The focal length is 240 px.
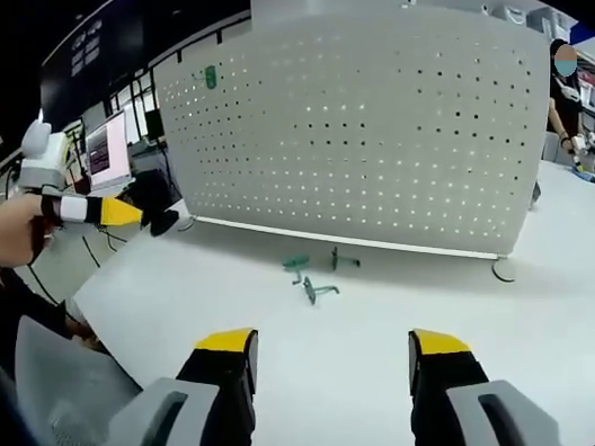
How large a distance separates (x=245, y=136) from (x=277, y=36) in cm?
17.9

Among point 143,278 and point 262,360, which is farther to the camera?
point 143,278

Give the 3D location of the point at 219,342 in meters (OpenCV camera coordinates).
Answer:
(-0.035, 0.050, 0.088)

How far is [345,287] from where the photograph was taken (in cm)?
32.8

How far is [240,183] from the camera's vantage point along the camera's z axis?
448 millimetres

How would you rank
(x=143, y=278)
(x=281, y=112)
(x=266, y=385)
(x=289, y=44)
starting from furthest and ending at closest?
1. (x=143, y=278)
2. (x=281, y=112)
3. (x=289, y=44)
4. (x=266, y=385)

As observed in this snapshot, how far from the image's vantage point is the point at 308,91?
300 mm

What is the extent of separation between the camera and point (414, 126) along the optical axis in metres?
0.265

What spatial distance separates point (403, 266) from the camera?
1.117 ft

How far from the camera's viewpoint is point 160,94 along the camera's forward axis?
41.7 cm

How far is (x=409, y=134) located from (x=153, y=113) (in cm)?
310.4

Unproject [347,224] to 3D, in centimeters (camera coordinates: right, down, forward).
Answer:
(8.4, 0.3, 39.6)

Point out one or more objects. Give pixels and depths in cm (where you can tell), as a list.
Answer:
- monitor [105, 151]
- white table [541, 315]
- pegboard [372, 135]: 29.8 cm

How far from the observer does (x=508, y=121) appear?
0.637 ft

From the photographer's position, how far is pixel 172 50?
3196 mm

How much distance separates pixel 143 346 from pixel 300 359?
245 mm

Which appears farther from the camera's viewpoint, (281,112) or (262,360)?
(281,112)

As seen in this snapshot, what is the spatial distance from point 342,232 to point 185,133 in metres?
0.382
